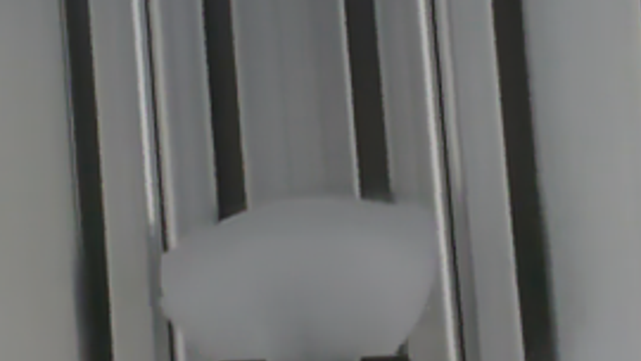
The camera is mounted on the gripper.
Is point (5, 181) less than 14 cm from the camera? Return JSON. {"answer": false}
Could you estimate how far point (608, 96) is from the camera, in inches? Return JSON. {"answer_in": 11.3}
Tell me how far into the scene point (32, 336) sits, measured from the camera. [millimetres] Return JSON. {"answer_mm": 300}
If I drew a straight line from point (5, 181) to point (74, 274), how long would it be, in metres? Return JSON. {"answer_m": 0.032}
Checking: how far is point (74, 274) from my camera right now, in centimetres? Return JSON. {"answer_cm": 29.9}
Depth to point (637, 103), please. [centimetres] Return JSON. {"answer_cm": 28.7}
